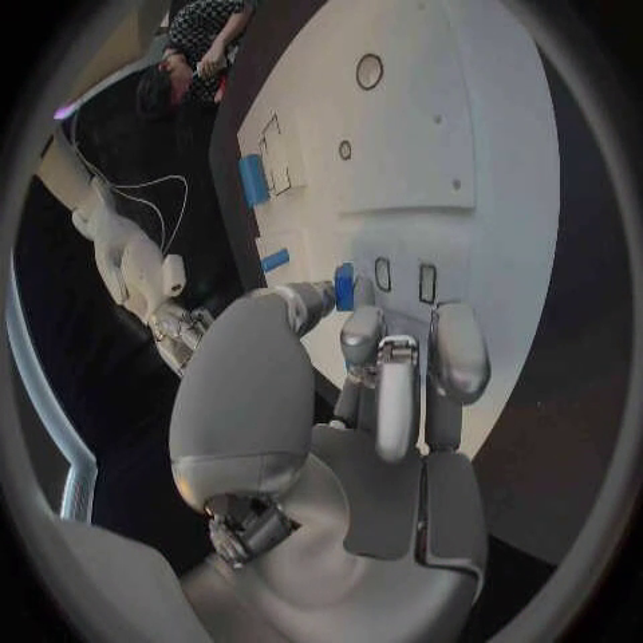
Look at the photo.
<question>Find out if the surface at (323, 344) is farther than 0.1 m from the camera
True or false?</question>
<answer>true</answer>
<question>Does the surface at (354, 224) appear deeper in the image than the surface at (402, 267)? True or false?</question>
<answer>true</answer>
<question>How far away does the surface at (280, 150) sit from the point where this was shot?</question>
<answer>about 0.153 m</answer>
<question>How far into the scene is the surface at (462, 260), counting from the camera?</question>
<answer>about 0.089 m</answer>
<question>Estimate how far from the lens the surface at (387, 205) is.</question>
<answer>about 0.110 m</answer>
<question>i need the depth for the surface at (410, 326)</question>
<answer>about 0.139 m</answer>
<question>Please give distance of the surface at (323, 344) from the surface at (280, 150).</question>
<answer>about 0.222 m</answer>
